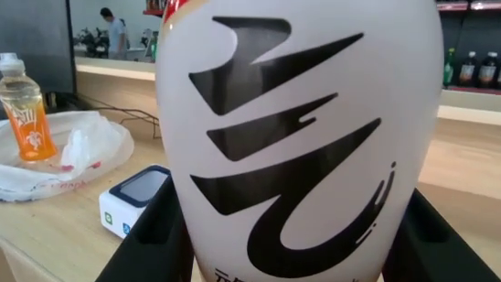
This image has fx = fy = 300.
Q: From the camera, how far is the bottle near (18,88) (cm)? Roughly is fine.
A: I'd estimate 57 cm.
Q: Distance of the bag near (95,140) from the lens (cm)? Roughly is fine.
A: The depth is 58 cm.
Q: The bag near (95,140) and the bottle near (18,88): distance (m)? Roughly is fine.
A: It's about 0.18 m.
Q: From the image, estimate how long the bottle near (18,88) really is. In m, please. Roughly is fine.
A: About 0.21 m.
